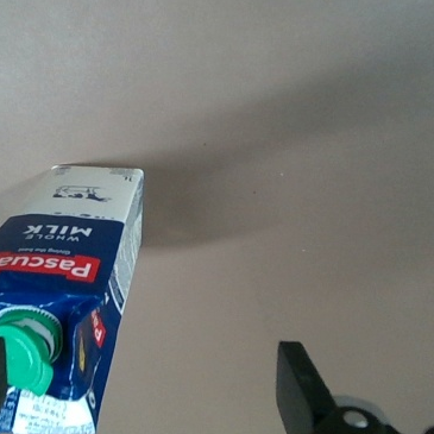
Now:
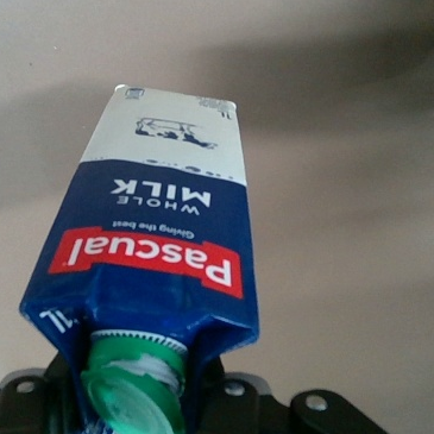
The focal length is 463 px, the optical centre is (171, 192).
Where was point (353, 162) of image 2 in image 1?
out of view
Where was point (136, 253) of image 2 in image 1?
moved
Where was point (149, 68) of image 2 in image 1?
[377, 186]
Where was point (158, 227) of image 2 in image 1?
moved
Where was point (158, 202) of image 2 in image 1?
moved
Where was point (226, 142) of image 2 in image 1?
moved
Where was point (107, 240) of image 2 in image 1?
moved
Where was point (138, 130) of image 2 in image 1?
moved
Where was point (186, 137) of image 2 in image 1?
moved
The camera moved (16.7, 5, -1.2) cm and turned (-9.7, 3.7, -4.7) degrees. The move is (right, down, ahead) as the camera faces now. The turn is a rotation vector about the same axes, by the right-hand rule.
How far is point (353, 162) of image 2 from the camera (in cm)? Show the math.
Match in image 1: out of view, so can't triangulate
Depth by eye ≈ 44.3 cm
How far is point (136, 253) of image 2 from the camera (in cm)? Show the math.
Match in image 1: it moved, so can't triangulate
Depth by eye ≈ 13.4 cm
